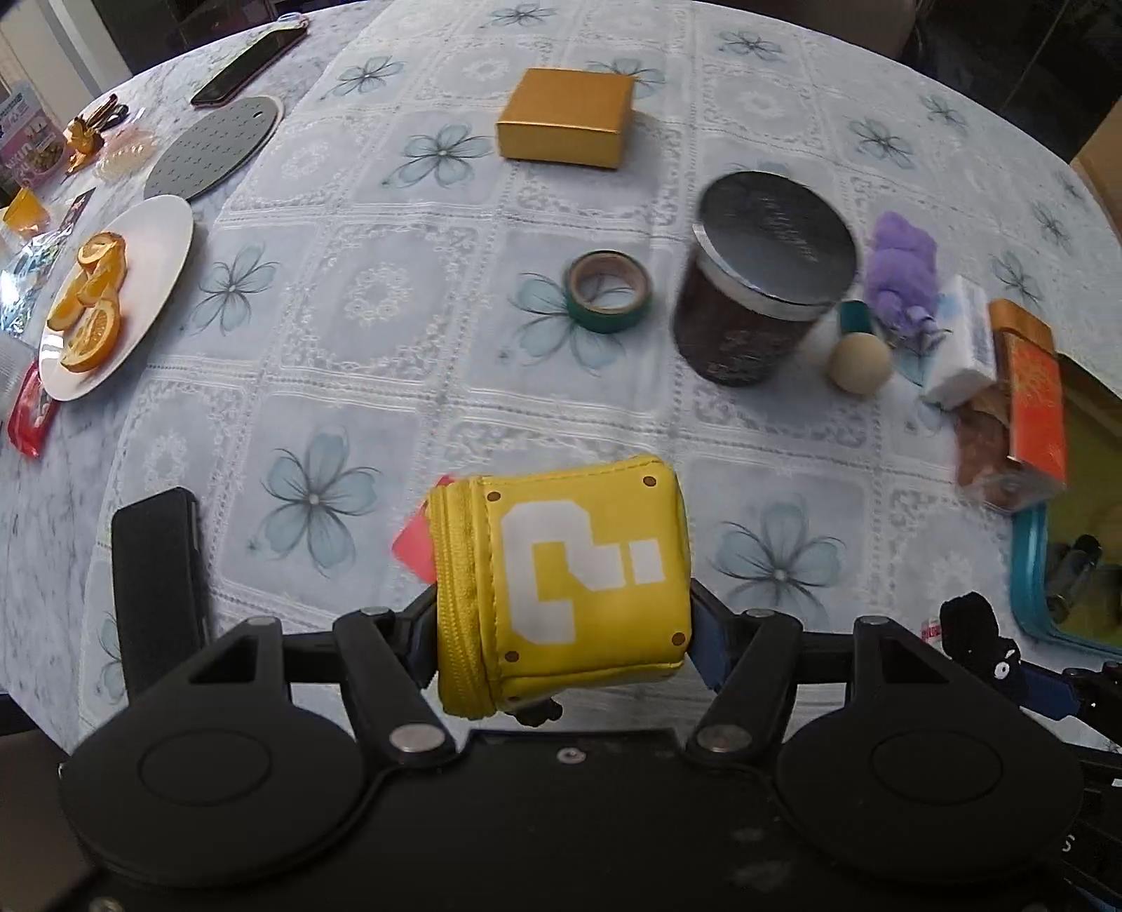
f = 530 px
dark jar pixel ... (761, 281)
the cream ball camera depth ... 260 millimetres
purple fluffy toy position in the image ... (902, 271)
